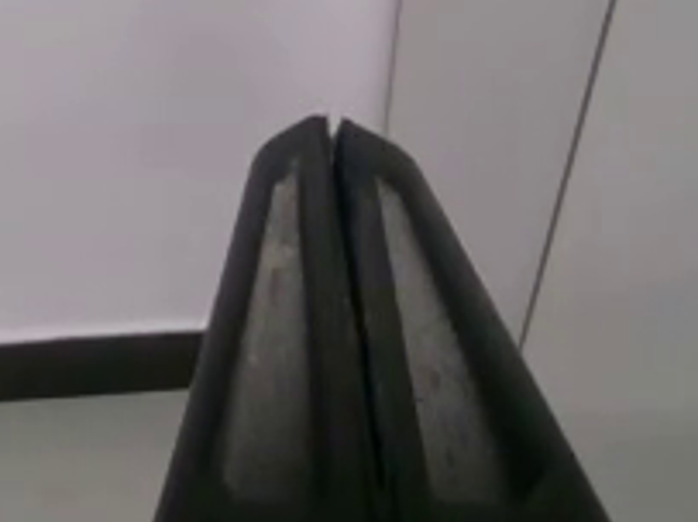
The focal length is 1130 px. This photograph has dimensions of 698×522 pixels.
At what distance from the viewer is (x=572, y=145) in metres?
0.470

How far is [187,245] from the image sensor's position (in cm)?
80.6

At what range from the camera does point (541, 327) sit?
1.809 ft

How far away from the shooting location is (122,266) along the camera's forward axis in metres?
0.807

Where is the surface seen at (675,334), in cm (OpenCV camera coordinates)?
(16.2, 3.6, 58.5)

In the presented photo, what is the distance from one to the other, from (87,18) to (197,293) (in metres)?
0.241

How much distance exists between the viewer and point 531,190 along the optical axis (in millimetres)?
497

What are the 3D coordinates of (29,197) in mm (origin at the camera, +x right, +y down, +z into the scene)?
(-222, -44, 748)

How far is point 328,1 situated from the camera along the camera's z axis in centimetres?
68.7

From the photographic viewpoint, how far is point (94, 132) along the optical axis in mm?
720

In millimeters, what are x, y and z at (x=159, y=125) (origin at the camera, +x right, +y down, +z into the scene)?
(-128, -91, 728)

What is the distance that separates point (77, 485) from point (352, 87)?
367mm

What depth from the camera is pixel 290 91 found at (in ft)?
2.388

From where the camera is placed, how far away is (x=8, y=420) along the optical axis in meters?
0.856
